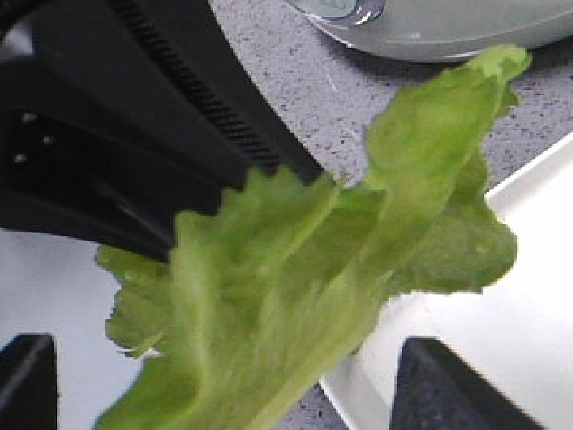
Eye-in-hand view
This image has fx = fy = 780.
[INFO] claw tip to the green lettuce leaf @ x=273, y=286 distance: 1.8 cm.
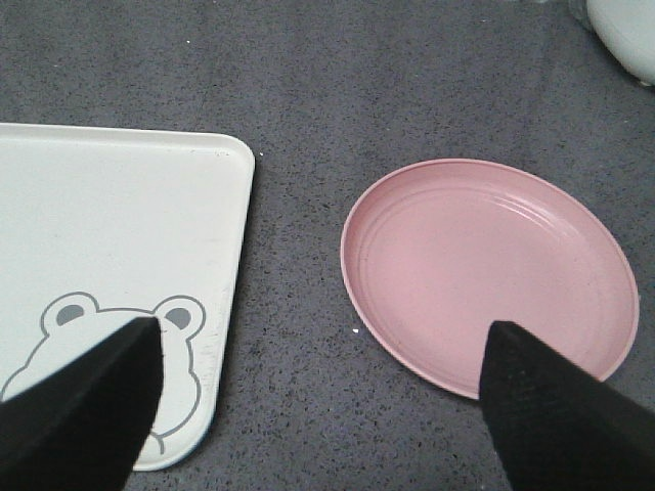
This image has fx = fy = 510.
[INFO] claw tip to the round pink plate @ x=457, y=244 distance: 27.8 cm.
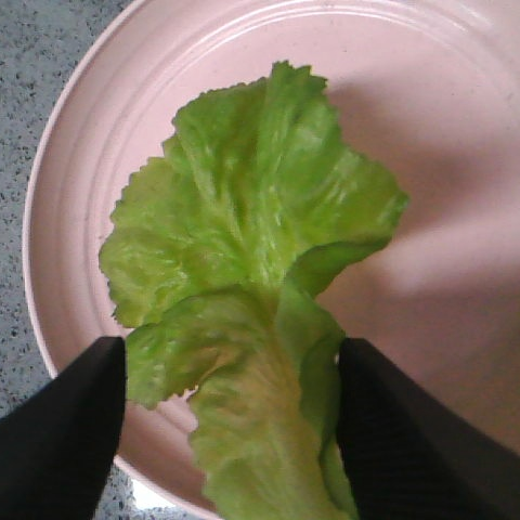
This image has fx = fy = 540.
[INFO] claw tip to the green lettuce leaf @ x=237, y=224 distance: 4.2 cm.
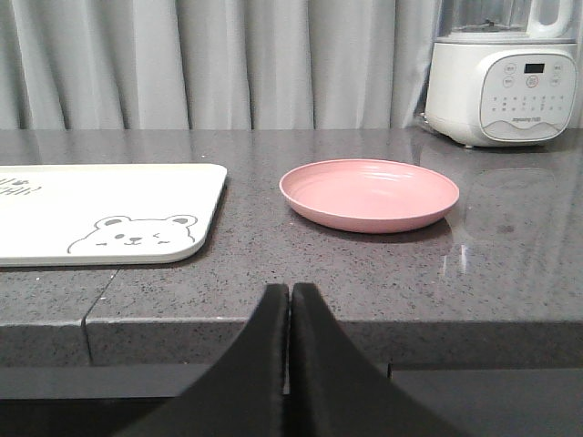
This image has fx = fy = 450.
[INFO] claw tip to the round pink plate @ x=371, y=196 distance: 42.4 cm.
